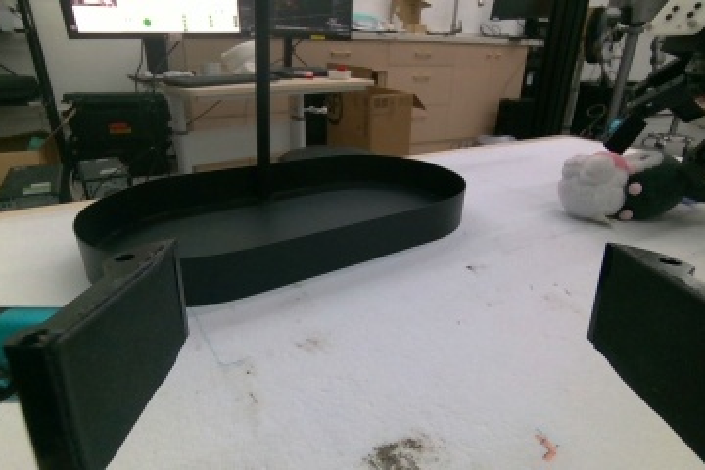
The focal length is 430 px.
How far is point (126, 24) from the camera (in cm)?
142.1
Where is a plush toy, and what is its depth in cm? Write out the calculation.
Pixel: (619, 187)
Edge pixels: (652, 153), (652, 216)
Span in pixels = 216 - 153 = 63 px
Actual span ≈ 5.3 cm
Depth = focal length * actual span / span in pixels = 430 * 5.3 / 63 = 36.2 cm
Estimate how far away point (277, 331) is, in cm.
21.7
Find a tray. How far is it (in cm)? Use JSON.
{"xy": [349, 208], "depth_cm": 37.4}
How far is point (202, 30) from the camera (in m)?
1.577
